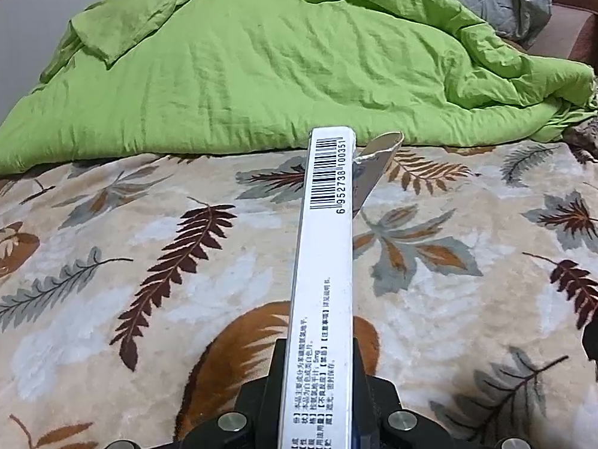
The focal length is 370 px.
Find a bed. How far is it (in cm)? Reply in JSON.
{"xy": [438, 227], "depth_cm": 37.5}
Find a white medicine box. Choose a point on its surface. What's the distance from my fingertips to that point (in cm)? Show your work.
Where the fingertips would meet: pixel (316, 349), depth ≈ 13.1 cm
White medicine box: pixel (320, 309), depth ≈ 8.3 cm
Ahead = object depth − fingertip depth = 8.3 − 13.1 = -4.8 cm
Right of the fingertips ≈ 0.1 cm
Down from the fingertips ≈ -2.2 cm
Total distance = √(ahead² + right² + down²) = √((-4.8)² + 0.1² + (-2.2)²) = 5.3 cm
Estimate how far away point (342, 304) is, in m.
0.083
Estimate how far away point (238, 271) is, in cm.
32.1
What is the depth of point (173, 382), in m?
0.217
